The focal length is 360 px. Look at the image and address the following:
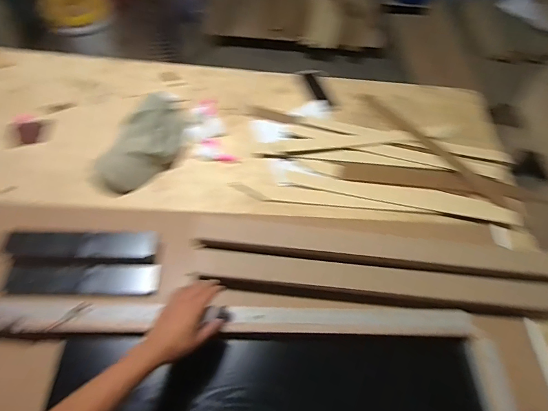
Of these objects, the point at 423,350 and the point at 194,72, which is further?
the point at 194,72

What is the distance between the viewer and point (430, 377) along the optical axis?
0.716 m

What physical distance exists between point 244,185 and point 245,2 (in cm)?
153.6

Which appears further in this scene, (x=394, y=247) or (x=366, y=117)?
(x=366, y=117)

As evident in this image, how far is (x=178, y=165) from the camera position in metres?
0.932

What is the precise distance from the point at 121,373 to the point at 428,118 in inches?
39.64

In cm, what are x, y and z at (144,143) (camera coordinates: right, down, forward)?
(-32.1, -15.4, 89.3)

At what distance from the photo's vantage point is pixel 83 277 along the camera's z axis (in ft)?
2.473

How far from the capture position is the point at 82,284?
751mm

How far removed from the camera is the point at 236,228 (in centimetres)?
80.8

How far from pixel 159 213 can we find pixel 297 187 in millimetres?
344

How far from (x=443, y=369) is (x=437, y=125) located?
669 mm

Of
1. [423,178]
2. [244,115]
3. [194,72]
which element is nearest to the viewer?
[423,178]

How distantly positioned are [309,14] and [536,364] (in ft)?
8.381

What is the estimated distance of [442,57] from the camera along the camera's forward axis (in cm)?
240.5

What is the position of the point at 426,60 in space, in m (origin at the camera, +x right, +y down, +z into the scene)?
(1.036, -0.989, 2.470)

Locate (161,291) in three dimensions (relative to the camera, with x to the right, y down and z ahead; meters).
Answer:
(-0.230, 0.177, 0.740)

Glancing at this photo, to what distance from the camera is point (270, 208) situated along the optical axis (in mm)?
876

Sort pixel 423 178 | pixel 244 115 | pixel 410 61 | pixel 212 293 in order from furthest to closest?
pixel 410 61, pixel 244 115, pixel 423 178, pixel 212 293

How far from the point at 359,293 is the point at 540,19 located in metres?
2.383

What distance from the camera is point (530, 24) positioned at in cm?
220.7

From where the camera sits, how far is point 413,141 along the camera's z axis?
1.016 metres
